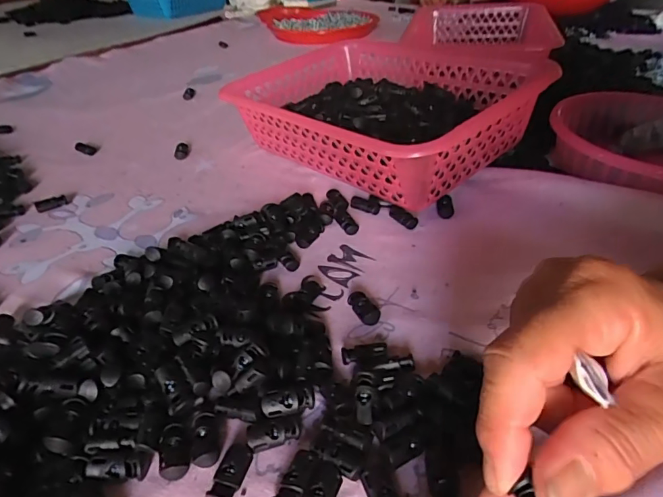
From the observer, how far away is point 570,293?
16.1cm

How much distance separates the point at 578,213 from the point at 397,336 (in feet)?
0.68

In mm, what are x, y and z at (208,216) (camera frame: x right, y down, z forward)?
(-115, -30, 433)

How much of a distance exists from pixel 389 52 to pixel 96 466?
514 mm

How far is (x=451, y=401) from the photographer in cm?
25.1

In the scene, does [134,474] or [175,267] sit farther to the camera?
[175,267]

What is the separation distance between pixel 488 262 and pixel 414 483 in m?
0.19

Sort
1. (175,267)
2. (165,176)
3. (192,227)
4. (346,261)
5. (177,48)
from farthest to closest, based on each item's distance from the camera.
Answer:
(177,48), (165,176), (192,227), (346,261), (175,267)

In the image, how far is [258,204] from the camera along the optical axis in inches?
17.25

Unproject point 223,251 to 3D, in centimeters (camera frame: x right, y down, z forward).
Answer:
(-8.2, 0.2, 35.3)

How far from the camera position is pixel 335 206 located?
418 millimetres

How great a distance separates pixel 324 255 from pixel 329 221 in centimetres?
4.1

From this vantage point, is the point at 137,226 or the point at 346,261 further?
the point at 137,226

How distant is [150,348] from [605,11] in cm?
100.8

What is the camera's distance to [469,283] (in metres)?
0.34

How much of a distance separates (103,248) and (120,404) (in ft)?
0.58

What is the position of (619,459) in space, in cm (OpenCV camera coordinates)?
(8.9, 6.6, 14.4)

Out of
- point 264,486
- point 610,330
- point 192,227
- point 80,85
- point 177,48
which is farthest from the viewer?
point 177,48

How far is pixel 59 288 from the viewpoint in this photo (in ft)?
1.15

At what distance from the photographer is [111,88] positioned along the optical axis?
2.444 ft

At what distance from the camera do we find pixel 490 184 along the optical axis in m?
0.44

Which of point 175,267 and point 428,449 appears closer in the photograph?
point 428,449

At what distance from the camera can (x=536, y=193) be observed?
16.11 inches
